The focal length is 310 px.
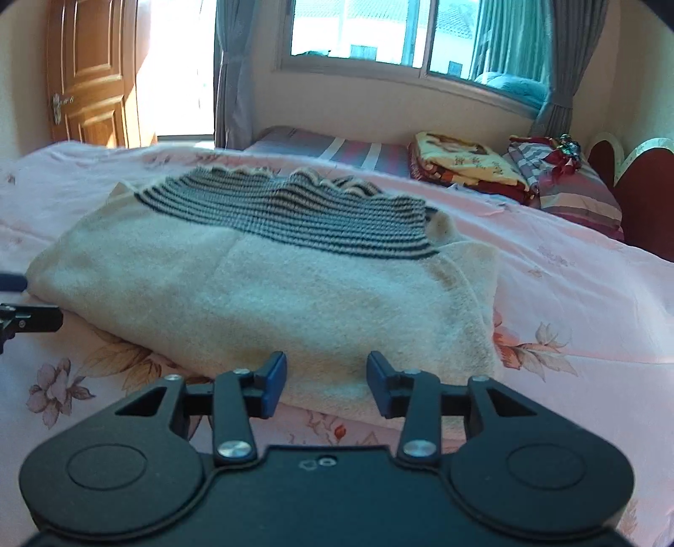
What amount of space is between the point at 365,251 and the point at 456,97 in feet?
5.621

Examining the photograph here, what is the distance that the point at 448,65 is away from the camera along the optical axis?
2.204m

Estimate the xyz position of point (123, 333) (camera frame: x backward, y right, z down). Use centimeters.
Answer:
(-17.4, -13.7, 3.1)

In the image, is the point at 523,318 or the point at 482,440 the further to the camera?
the point at 523,318

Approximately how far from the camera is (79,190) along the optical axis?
1.152 feet

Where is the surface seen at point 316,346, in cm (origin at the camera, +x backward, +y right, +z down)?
(-17.3, -0.8, 3.3)

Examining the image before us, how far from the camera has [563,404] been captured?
0.544 feet

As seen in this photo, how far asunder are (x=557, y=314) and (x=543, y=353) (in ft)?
0.201

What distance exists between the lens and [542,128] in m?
1.332

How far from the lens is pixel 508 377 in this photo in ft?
0.607

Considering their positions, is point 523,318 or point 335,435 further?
point 523,318

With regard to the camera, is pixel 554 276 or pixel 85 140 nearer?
pixel 554 276

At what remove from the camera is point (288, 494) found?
1.82 inches

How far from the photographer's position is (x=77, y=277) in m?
0.192

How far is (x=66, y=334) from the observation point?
17.5 centimetres

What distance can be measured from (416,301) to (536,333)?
0.381 feet

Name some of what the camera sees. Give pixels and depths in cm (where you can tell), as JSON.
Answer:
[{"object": "wooden door", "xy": [88, 71]}, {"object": "striped pillow", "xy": [577, 194], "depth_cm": 92.2}, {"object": "window", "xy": [379, 30]}]

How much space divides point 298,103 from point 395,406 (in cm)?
189.4
